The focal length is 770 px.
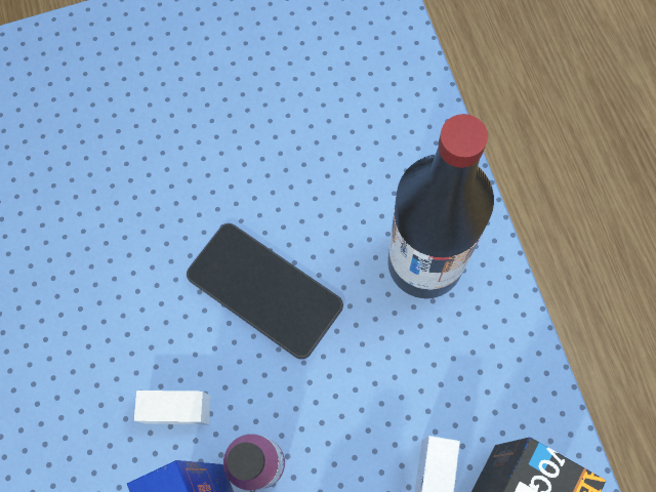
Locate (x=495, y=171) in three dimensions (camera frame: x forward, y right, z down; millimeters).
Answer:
(1554, 340, -151)

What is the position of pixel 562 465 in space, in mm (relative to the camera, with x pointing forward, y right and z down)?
(565, 173, 162)

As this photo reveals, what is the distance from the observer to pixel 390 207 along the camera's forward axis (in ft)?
2.605

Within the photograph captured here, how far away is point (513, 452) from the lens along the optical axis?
0.607 meters

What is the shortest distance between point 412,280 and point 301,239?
136 millimetres

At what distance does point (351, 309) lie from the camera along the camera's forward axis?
2.509ft

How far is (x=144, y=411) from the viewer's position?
704 millimetres

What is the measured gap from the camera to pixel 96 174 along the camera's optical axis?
818mm

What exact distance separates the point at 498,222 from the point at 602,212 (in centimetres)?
82.5

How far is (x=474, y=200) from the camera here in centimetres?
55.8

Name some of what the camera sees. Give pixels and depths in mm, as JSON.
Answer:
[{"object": "bottle", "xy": [253, 462], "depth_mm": 628}, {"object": "block", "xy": [172, 407], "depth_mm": 704}, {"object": "phone", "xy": [264, 290], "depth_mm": 765}]

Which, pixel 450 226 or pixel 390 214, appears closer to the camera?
pixel 450 226

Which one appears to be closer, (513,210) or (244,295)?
(244,295)

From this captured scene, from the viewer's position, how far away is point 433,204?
1.832ft

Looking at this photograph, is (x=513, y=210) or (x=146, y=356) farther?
(x=513, y=210)

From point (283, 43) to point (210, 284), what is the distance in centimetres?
28.6

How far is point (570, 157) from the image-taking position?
1557mm

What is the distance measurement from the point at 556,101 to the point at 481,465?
106.5 centimetres
